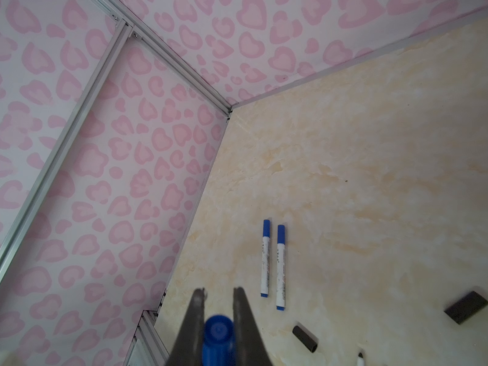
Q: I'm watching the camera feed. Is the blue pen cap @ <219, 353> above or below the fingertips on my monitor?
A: Below
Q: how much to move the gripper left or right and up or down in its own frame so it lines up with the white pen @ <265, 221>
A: Right by 10.8 centimetres, then down by 17.3 centimetres
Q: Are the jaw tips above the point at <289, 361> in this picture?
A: Yes
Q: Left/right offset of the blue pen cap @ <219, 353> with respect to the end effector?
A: Right by 0.2 centimetres
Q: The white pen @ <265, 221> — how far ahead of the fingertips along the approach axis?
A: 28.8 centimetres
